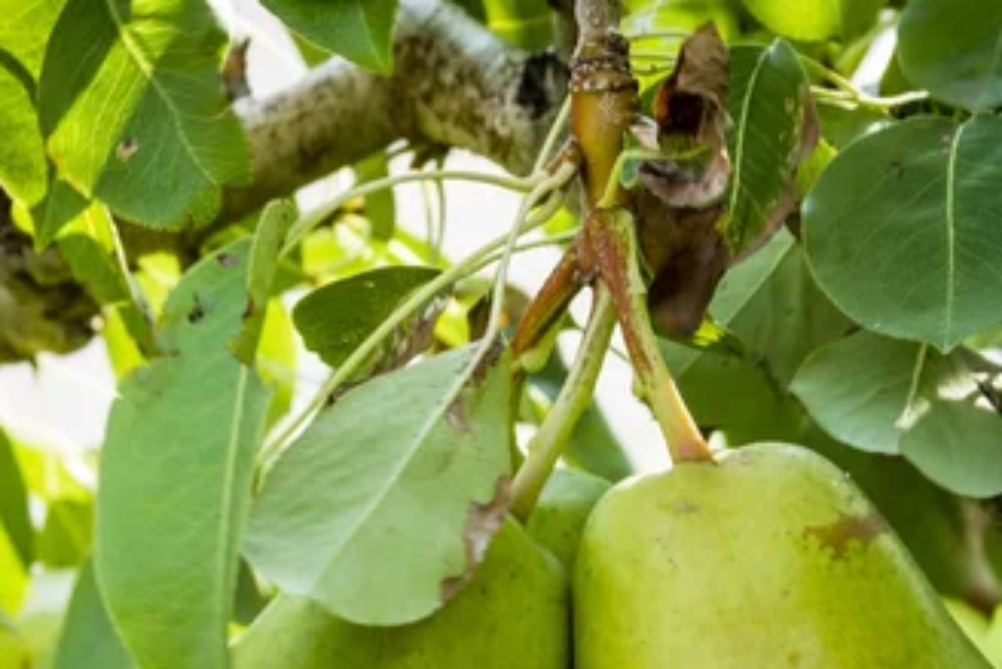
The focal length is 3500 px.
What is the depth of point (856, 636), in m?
0.527
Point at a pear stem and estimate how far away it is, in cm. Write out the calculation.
Pixel: (639, 328)
Edge pixels: (597, 212), (688, 459)
Size in pixels = sqrt((688 - 597)^2 + (459 - 212)^2) = 263 px
Real size ≈ 4.1 cm
Depth = focal length * real size / size in pixels = 3500 * 4.1 / 263 = 54.6 cm
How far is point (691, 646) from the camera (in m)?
0.528
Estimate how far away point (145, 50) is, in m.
0.565
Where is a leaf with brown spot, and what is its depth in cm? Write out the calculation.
Pixel: (389, 490)
Edge pixels: (297, 594), (508, 358)
Size in pixels = sqrt((508 - 297)^2 + (594 - 358)^2) = 317 px
Real size ≈ 4.6 cm
Depth = focal length * real size / size in pixels = 3500 * 4.6 / 317 = 50.8 cm
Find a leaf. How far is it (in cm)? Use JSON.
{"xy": [181, 499], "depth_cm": 49.4}
